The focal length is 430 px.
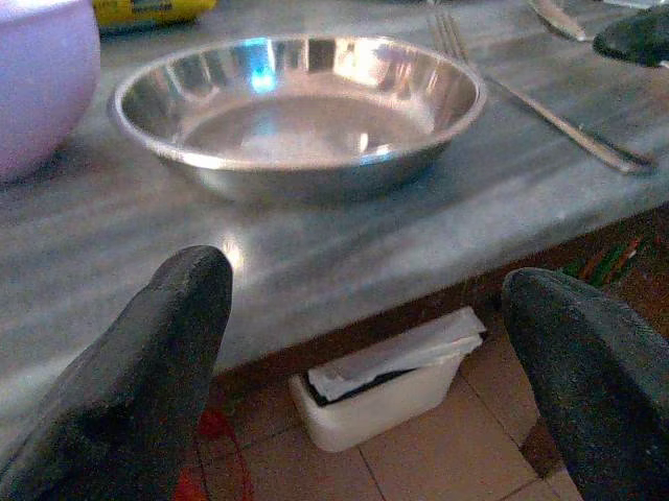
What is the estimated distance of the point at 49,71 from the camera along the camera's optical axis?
0.146 meters

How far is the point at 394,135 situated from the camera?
7.79 inches

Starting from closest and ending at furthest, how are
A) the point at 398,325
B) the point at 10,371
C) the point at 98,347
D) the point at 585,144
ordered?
the point at 98,347 → the point at 10,371 → the point at 398,325 → the point at 585,144

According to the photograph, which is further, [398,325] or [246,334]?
[398,325]

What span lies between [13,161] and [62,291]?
0.073m

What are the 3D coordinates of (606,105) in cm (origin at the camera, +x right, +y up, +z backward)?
(14.6, 7.8, -22.8)

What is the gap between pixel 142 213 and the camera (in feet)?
0.517

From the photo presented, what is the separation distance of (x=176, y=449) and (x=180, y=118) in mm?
160

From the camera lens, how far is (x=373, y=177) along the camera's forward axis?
0.152m

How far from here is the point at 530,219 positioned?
0.157 m

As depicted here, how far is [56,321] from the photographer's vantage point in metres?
0.120

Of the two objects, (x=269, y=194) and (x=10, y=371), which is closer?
(x=10, y=371)

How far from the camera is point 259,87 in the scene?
22.4 centimetres

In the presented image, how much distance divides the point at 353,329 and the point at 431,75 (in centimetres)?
14.5

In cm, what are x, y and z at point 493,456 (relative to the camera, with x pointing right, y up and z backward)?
(29.3, -39.2, -78.9)

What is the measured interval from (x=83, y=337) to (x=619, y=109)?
0.266 m

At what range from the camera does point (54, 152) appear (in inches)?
7.44

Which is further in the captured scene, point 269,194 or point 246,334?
point 269,194

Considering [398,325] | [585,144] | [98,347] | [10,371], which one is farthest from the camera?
[585,144]

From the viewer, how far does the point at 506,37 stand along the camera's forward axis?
0.334 metres

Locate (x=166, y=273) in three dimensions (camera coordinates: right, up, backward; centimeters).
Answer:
(-3.4, -0.5, -8.2)

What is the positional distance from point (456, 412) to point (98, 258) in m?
0.854

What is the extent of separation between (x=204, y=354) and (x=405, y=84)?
0.186 meters
